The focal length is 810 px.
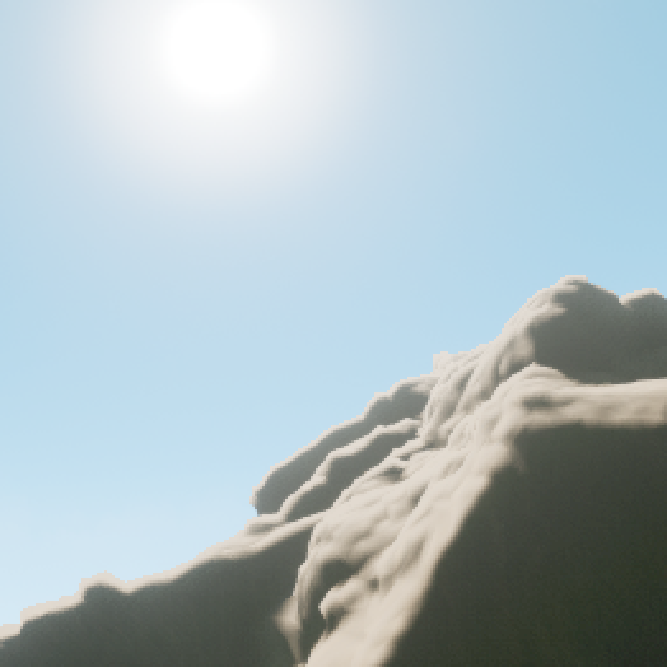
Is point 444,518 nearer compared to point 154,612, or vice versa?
point 444,518

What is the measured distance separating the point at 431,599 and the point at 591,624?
15.8ft

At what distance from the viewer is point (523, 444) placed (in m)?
33.1

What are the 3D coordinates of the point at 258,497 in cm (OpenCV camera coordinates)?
(-672, 1333, 6756)

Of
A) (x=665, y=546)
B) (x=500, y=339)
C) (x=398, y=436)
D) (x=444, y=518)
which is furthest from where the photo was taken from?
(x=398, y=436)

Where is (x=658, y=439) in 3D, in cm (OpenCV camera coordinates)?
(1084, 358, 3161)

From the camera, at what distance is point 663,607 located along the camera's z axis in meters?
27.5

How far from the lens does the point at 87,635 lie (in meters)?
44.0

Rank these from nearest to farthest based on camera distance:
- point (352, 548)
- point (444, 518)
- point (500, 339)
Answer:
point (444, 518)
point (352, 548)
point (500, 339)

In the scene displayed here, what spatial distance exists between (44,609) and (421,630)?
85.5 ft

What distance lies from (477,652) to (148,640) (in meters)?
21.4

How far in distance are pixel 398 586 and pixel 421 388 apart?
88.8ft

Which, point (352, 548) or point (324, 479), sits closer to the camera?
point (352, 548)

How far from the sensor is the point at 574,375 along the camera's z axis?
39.9m

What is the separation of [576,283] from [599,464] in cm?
2047

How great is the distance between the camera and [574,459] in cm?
3192

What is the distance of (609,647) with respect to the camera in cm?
2733

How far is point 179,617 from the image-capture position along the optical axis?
42.8 m

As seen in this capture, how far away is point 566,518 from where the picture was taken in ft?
99.1

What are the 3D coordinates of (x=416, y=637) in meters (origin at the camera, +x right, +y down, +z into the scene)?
(2.31, 9.85, 28.50)

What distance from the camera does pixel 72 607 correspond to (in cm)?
4444

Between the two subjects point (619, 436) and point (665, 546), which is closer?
point (665, 546)

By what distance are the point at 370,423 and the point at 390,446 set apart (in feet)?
26.4
